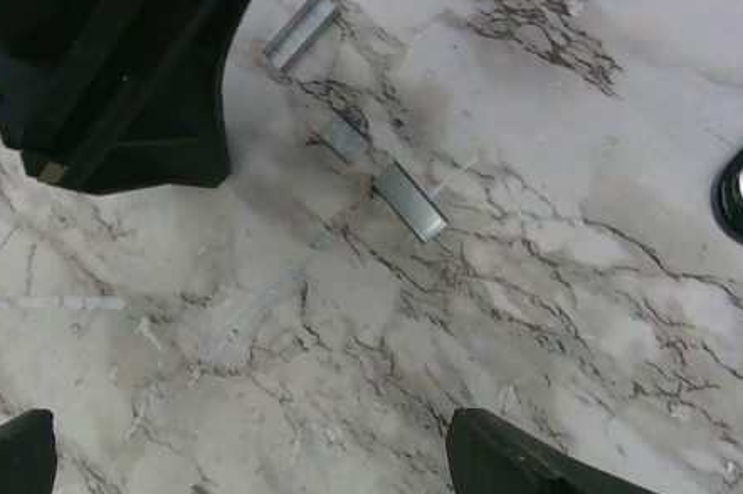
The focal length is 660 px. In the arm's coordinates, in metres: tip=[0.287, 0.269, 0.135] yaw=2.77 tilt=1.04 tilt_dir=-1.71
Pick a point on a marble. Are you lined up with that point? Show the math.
Marble: at (254, 336)
Spot straight below the gripper: (374, 417)
Gap right in the picture ~ -0.051 m
Gap up in the picture ~ 0.034 m
Picture right, in the arm's axes = (cos(yaw), sin(yaw)) = (cos(2.77), sin(2.77)) = (-0.932, 0.363)
Picture up, in the arm's axes = (-sin(yaw), cos(yaw)) = (-0.363, -0.932)
Move = gap right * picture right + gap up * picture up = -0.051 * (-0.932, 0.363) + 0.034 * (-0.363, -0.932) = (0.035, -0.050) m
Target = tip + move = (0.287, 0.269) + (0.035, -0.050) = (0.322, 0.219) m
Distance to move = sqrt(0.035**2 + (-0.050)**2) = 0.061 m
Lined up (within 0.02 m)? 0.061 >= 0.02, so no
